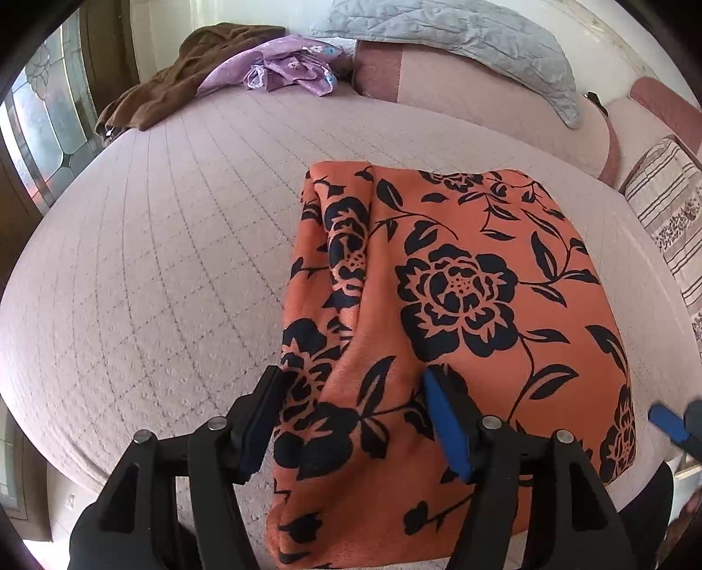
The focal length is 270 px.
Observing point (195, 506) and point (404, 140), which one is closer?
point (195, 506)

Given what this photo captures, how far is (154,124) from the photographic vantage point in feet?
1.084

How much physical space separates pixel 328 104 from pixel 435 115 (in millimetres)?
217

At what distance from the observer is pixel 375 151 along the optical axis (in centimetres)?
30.8

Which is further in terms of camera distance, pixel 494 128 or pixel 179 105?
pixel 494 128

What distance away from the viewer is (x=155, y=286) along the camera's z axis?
18.2cm

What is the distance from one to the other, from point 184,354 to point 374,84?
0.602m

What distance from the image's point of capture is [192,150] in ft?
0.935

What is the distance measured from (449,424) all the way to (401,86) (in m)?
0.615

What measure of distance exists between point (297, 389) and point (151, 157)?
16.04 inches

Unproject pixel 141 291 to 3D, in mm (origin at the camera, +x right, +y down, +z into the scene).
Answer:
(-177, -8, 178)

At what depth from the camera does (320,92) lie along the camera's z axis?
38.4cm

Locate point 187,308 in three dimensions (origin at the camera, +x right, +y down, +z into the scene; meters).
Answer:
(-0.123, 0.006, 0.177)

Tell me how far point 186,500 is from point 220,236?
0.208 m

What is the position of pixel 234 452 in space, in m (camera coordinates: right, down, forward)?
(-0.034, 0.044, 0.065)

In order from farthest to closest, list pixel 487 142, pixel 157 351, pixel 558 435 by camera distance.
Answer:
1. pixel 487 142
2. pixel 157 351
3. pixel 558 435

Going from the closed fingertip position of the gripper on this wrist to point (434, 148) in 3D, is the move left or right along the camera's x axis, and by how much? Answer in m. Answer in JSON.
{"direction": "right", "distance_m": 0.124}

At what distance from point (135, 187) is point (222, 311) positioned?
25.3cm

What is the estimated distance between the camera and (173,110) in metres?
0.350

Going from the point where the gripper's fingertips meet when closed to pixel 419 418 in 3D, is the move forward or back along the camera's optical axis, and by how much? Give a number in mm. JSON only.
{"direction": "back", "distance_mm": 29}

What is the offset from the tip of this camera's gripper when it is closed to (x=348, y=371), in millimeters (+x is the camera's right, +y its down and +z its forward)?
(-1, -6, -24)

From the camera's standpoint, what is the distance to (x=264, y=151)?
0.938ft

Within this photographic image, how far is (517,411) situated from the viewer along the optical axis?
0.345 ft

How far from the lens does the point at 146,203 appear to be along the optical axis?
23.0 cm

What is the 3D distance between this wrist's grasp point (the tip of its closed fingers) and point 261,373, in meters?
0.066

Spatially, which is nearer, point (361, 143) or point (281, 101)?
point (361, 143)

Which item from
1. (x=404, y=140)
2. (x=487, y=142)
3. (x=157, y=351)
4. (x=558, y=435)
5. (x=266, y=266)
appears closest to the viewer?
(x=558, y=435)
